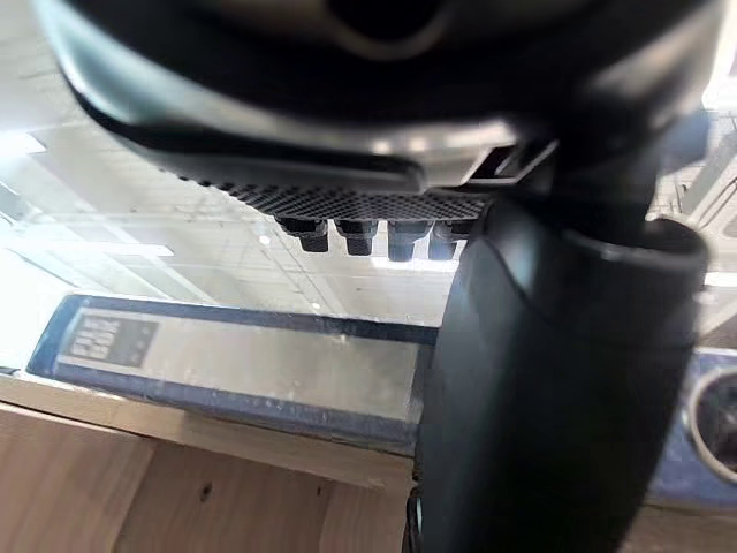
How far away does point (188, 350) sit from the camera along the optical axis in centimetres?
15.8

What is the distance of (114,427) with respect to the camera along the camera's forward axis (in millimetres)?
196

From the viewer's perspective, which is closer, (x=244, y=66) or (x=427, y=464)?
(x=244, y=66)

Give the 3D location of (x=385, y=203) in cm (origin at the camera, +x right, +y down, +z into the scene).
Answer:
(0.0, -2.0, 7.4)

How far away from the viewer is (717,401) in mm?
123

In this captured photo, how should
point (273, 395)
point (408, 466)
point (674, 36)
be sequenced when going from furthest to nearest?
point (408, 466), point (273, 395), point (674, 36)

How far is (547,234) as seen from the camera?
0.04 meters

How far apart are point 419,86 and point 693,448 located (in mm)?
158

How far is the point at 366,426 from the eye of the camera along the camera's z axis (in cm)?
13.0

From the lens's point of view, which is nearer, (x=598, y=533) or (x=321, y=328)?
(x=598, y=533)

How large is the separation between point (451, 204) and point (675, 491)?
0.462ft

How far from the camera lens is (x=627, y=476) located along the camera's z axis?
0.143 ft

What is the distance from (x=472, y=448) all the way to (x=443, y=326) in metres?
0.02

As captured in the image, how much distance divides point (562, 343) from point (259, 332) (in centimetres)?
13.5

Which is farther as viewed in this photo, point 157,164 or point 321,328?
point 321,328

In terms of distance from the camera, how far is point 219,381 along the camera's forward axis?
15.1cm

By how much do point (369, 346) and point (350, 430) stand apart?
0.107ft

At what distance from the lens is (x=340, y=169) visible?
56 millimetres

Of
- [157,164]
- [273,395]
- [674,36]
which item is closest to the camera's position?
[674,36]

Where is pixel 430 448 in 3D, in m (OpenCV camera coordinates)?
(0.009, 0.030, 0.067)

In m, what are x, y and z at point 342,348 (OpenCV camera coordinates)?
(-0.017, 0.022, 0.142)

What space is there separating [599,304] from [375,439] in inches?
4.27

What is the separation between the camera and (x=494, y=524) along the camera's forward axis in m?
0.05
